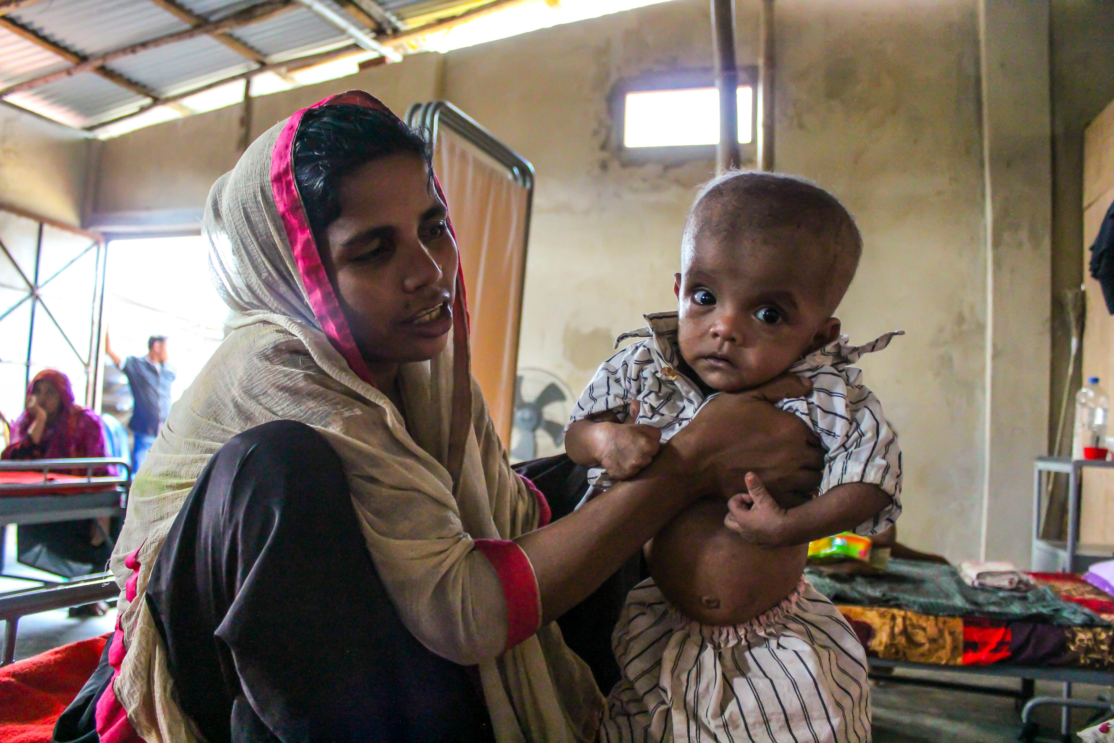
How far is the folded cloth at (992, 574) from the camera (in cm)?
301.0
